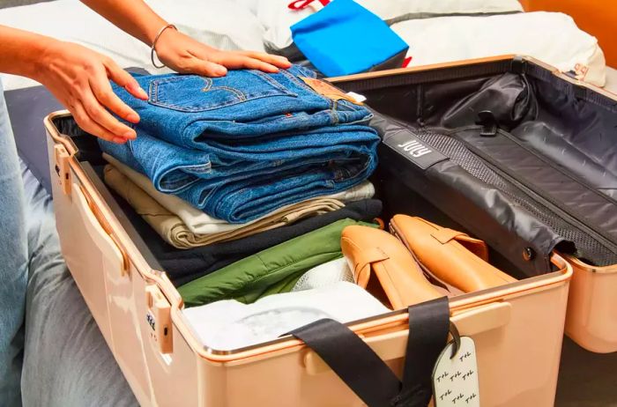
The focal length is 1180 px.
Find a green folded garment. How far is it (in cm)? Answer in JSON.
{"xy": [268, 268], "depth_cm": 139.5}
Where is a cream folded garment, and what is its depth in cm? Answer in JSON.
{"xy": [204, 219], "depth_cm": 139.2}
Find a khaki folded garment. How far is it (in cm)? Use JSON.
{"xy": [191, 239], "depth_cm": 141.0}
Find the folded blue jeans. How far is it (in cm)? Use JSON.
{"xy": [248, 144], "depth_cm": 140.3}
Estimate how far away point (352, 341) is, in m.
1.137
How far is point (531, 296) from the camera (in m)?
1.222
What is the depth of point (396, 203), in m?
1.609
